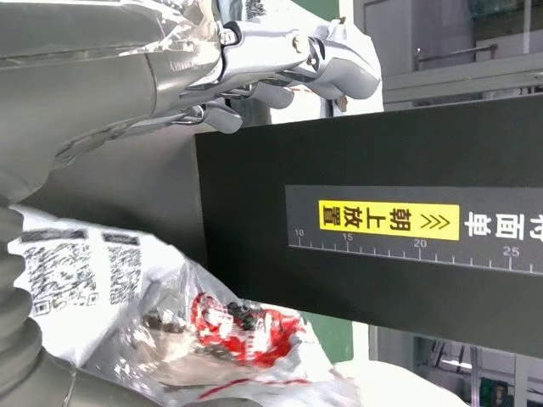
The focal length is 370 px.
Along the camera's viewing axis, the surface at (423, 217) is 199 mm out.
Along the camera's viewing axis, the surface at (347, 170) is 220 mm out.
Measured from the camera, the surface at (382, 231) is 213 mm away.
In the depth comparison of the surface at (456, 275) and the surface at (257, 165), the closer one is the surface at (456, 275).
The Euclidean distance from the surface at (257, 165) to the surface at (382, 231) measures 96 mm.
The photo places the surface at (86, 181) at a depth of 215 mm.
